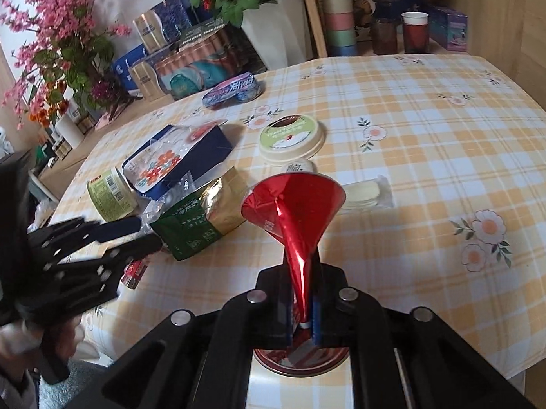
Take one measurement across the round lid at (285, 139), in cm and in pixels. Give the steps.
Actual size ≈ 8.3 cm
Endpoints: (258, 146), (323, 130)
Apparent size = √((323 - 258)² + (146 - 130)²) = 67 px
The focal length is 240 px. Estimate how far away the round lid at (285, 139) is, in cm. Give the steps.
Depth = focal length × actual size / apparent size = 240 × 8.3 / 67 = 29.7 cm
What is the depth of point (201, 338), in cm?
6.5
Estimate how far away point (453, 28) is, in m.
0.43
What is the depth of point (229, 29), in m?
0.54
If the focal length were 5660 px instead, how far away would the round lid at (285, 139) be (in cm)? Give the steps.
Depth = focal length × actual size / apparent size = 5660 × 8.3 / 67 = 701.2 cm
